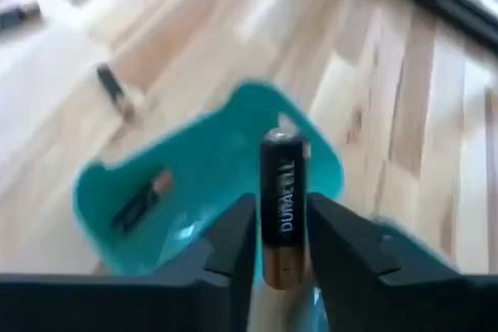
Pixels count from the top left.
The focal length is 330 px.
To reach the teal tray at (x=208, y=152), the battery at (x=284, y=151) would have to move horizontally in the image, toward the left.
The depth of the battery relative to the teal tray at (x=208, y=152), from the camera's perspective: closer.
Gripper direction (vertical, image) to get closer to the battery: up.
